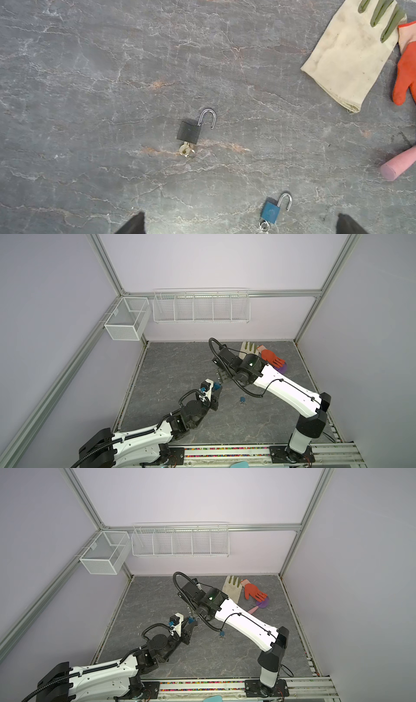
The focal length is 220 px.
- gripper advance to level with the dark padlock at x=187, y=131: 22.8 centimeters.
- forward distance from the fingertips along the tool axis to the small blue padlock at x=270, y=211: 17.1 centimeters.
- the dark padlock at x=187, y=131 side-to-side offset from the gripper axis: 8.0 centimeters to the left.
